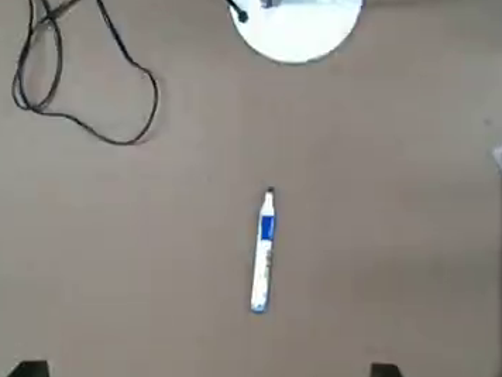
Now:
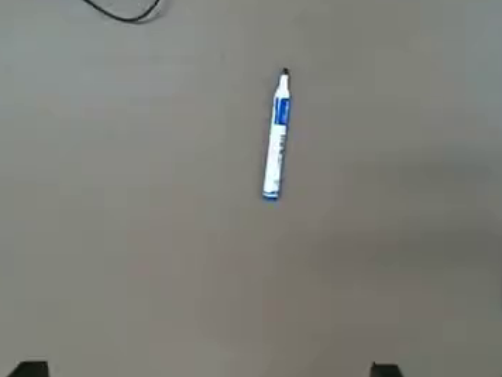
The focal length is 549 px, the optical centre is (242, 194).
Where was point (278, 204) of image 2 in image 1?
[265, 316]
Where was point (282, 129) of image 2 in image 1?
[268, 244]
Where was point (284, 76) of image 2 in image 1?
[268, 194]
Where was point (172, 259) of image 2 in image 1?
[162, 371]
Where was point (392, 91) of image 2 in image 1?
[373, 207]
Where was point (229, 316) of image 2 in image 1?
out of view
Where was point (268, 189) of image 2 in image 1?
[255, 302]
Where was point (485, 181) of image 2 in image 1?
[467, 293]
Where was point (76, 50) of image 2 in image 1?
[72, 171]
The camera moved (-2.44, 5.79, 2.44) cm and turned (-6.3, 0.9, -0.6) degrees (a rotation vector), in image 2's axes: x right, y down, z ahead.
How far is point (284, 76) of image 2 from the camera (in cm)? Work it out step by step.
In image 1: (268, 194)
Lens distortion: small
With the camera's turn undone = (268, 194) rotated by (6.3, -0.9, 0.6) degrees = (260, 134)
Parallax in y = 134 − 76 = 58 px
Pixels from centre = 134 − 194 = -60 px
Depth = (focal length × move down − pixels from centre × move ahead) ÷ parallax = (549 × 5.79 − (-60) × 2.44) ÷ 58 = (3178.71 − (-146.4)) ÷ 58 = 3325.11 ÷ 58 = 57.3 cm
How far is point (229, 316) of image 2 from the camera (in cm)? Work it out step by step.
In image 1: out of view, so can't triangulate
Estimated depth ≈ 61.1 cm
